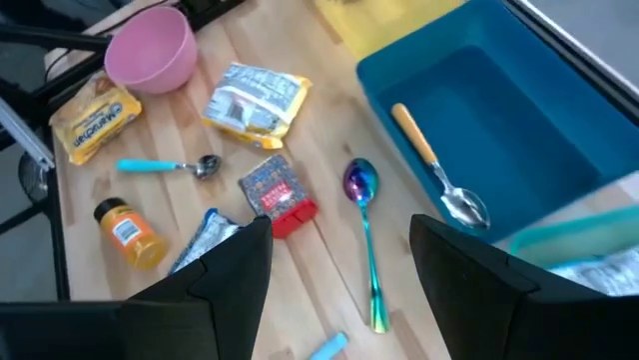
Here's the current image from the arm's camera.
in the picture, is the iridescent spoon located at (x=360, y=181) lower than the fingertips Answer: no
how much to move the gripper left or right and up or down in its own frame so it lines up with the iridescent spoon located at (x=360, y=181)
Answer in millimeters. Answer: right: 40 millimeters; down: 85 millimeters
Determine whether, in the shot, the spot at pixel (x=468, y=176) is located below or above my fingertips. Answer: above
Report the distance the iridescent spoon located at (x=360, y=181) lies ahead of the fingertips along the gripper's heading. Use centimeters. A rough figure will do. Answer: 27 centimeters
